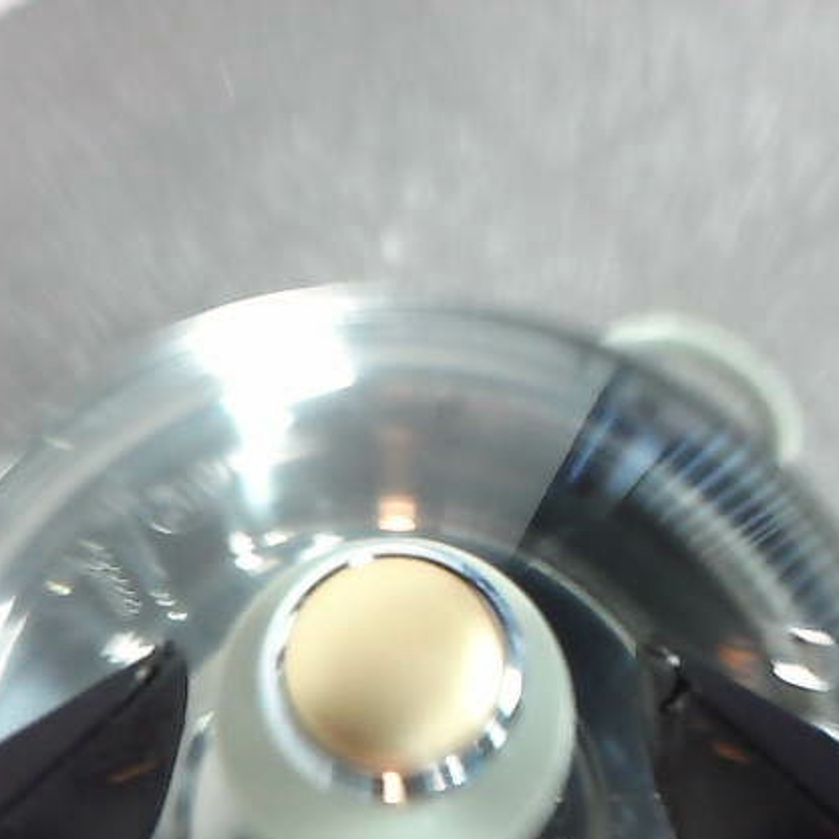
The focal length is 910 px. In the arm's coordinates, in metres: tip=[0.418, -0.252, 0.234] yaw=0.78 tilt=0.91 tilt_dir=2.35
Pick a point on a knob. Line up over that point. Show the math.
Knob: pixel (391, 733)
Spot straight below the gripper: (411, 724)
Error right in the image ≈ -0.003 m
Error up in the image ≈ -0.001 m
Image right, in the arm's axes = (cos(yaw), sin(yaw)) = (cos(0.78), sin(0.78)) = (0.711, 0.703)
Image up, in the arm's axes = (-sin(yaw), cos(yaw)) = (-0.703, 0.711)
Move = error right × image right + error up × image up = -0.003 × (0.711, 0.703) + (-0.001) × (-0.703, 0.711) = (-0.001, -0.003) m
Goal = tip + move = (0.418, -0.252) + (-0.001, -0.003) = (0.417, -0.255) m
Length of the move = √((-0.001)² + (-0.003)²) = 0.003 m
Lined up before the move (within 0.02 m)? 0.003 < 0.02, so yes
